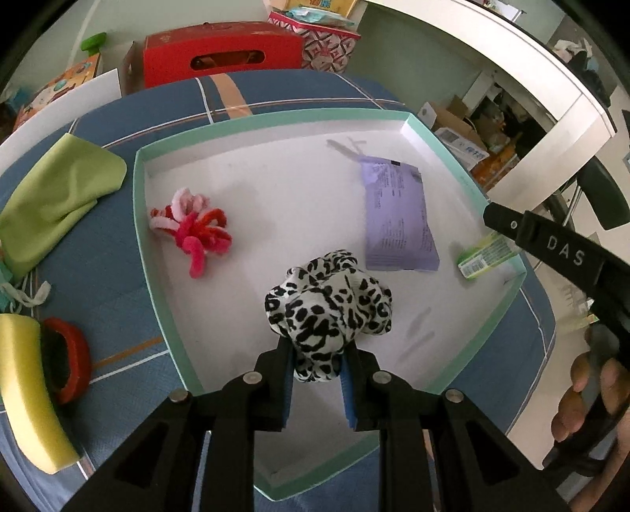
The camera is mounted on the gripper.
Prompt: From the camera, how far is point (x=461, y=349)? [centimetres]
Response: 16.1

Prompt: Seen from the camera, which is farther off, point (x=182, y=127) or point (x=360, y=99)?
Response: point (x=360, y=99)

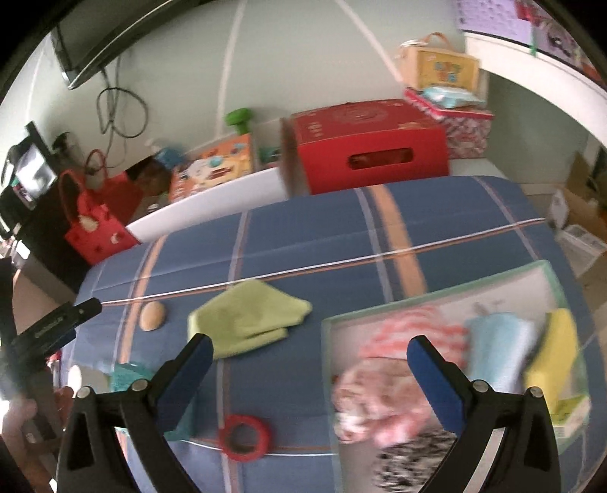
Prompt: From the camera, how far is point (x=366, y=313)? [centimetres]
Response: 21.6

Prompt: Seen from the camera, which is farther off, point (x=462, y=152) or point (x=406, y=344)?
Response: point (x=462, y=152)

